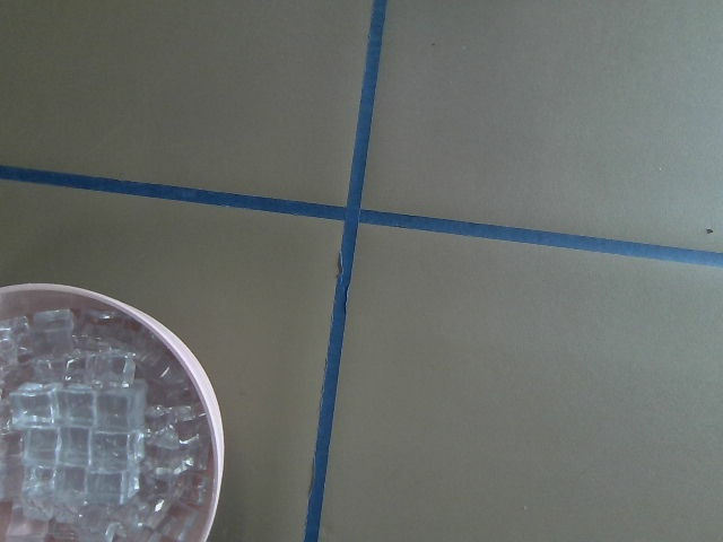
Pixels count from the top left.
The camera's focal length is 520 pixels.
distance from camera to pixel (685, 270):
0.383 m.
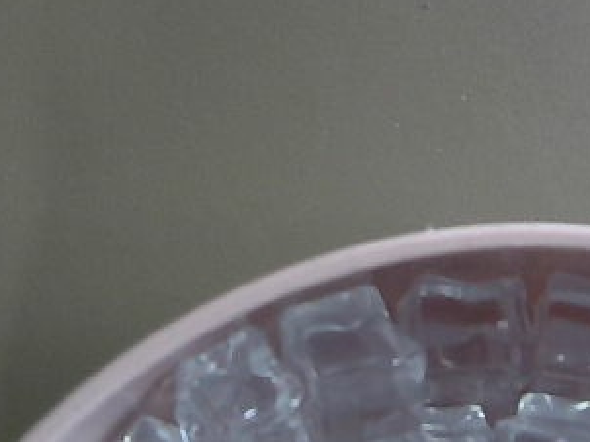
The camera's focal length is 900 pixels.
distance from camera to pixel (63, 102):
0.230 m.
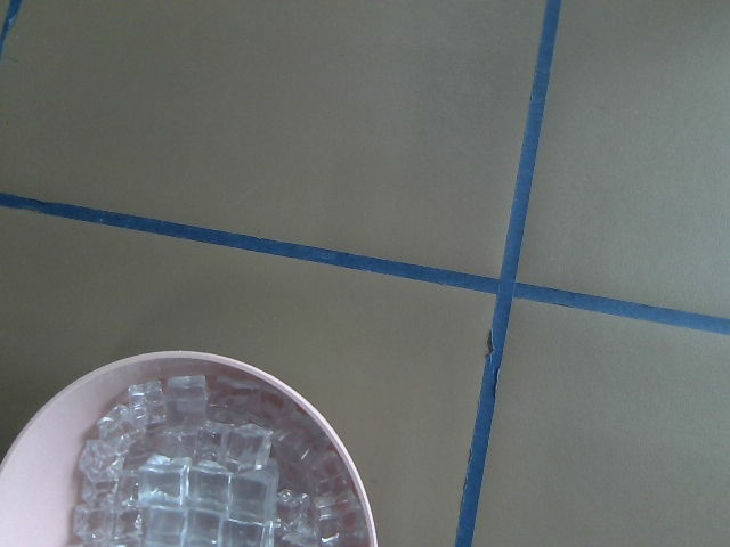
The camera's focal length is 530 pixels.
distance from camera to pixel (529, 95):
0.364 m.
